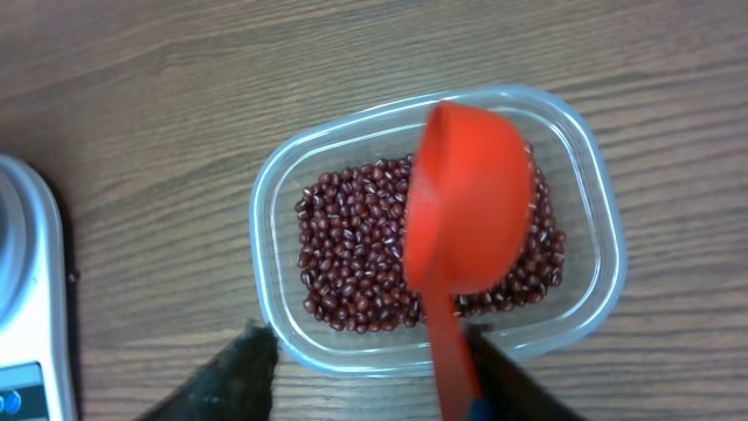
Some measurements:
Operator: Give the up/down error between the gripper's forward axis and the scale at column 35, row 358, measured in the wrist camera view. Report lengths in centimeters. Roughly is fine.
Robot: down: 13
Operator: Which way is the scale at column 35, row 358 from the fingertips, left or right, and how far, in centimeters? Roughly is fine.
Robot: left: 23
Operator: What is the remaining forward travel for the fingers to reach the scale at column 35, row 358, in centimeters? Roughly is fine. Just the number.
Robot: 11
